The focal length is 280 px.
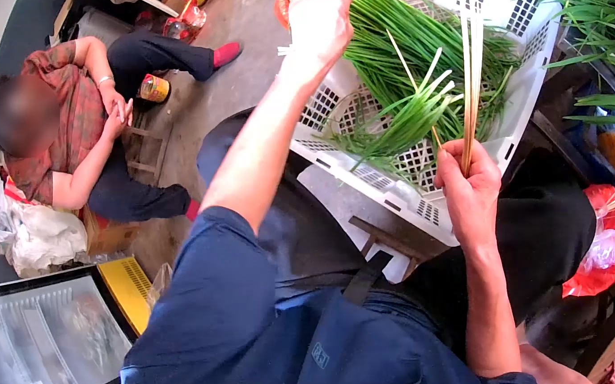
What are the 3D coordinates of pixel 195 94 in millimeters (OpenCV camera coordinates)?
(-474, -399, 1029)

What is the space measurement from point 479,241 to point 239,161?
0.897 ft

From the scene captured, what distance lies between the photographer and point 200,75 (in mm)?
922

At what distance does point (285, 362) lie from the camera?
19.5 cm

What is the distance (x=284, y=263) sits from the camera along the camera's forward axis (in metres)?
0.40

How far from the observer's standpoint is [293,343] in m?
0.22

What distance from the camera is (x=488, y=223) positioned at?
0.789 feet

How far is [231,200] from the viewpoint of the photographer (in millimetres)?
294

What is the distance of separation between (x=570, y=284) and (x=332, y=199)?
0.71 meters

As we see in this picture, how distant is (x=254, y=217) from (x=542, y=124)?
0.67 meters

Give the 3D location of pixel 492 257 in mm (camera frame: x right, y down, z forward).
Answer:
(197, 73, 242)

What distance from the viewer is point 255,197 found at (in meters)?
0.31

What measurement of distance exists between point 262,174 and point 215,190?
57 millimetres

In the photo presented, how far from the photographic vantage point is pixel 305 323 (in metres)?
0.27

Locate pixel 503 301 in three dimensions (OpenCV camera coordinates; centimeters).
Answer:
(22.5, 13.3, 24.2)

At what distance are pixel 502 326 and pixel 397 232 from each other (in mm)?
507

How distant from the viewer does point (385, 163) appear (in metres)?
0.52
